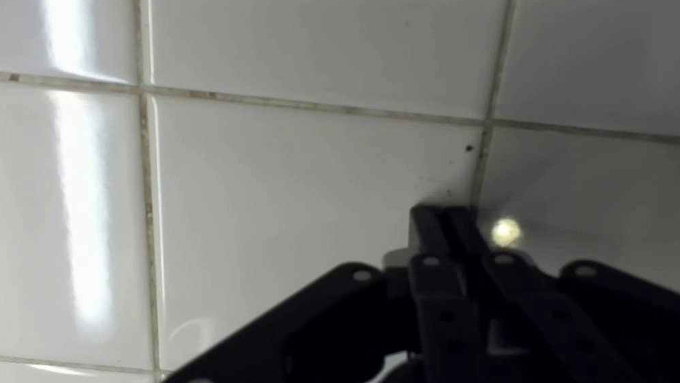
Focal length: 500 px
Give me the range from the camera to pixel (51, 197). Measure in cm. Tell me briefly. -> Somewhere near 17.4 cm.
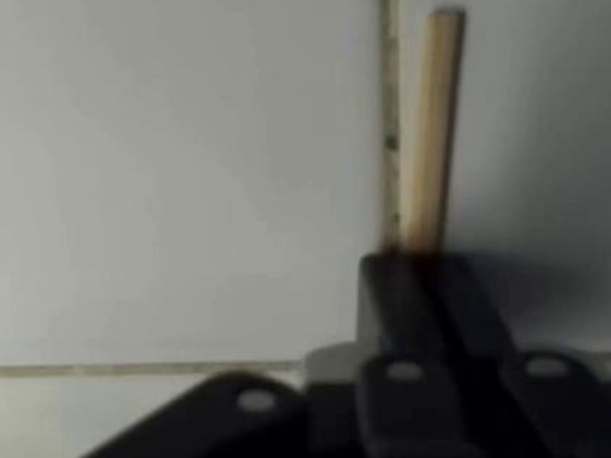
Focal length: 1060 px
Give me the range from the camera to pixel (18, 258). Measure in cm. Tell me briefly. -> Somewhere near 17.2 cm.
